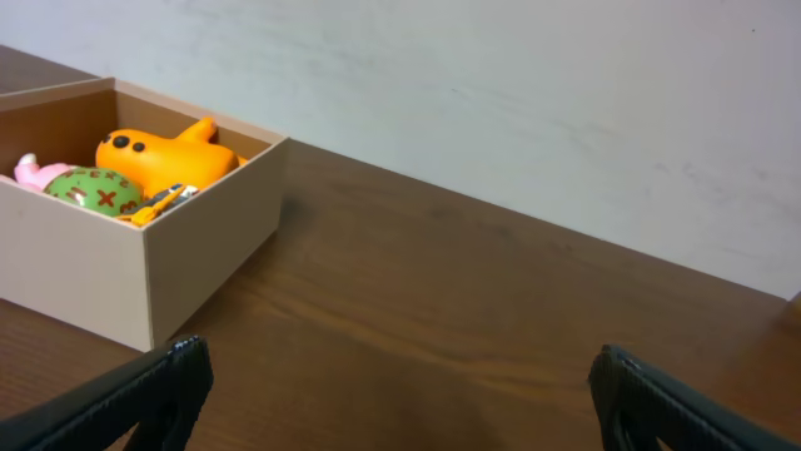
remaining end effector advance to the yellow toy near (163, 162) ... 25.2 cm
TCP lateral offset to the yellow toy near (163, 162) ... 19.5 cm left
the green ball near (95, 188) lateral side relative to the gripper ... left
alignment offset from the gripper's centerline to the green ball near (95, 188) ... 20.7 cm left, 2.1 cm down
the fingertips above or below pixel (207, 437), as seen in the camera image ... above
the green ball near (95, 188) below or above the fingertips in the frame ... above
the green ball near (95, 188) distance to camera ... 27.4 cm
